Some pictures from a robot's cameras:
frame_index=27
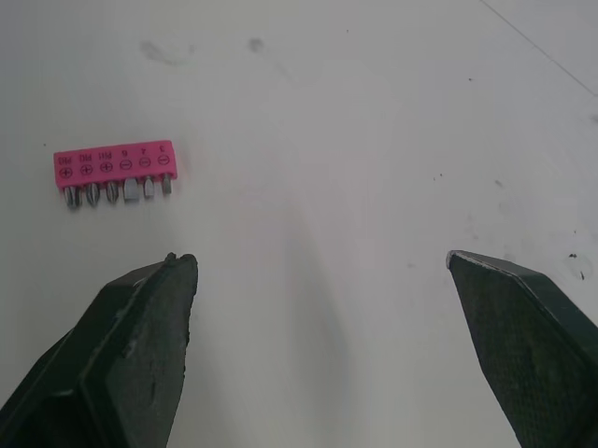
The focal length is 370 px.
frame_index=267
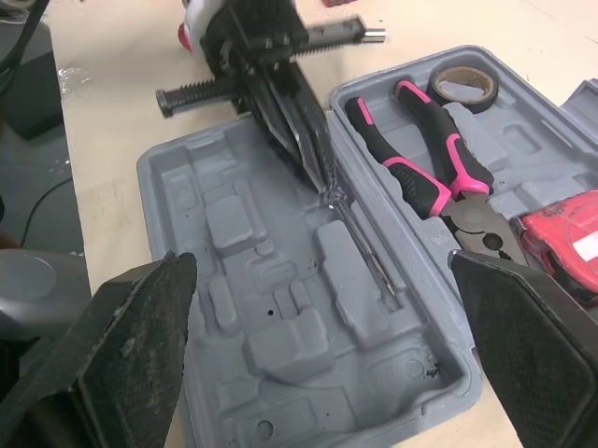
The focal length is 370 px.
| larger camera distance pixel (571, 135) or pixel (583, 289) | pixel (571, 135) |
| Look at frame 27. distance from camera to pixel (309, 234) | 6 in |
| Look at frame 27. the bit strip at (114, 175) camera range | 6 in |
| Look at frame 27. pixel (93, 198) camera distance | 6 in |
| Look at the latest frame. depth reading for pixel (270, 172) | 9 in |
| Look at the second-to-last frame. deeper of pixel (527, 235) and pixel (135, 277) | pixel (527, 235) |
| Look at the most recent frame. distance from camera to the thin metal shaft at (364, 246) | 7 in |
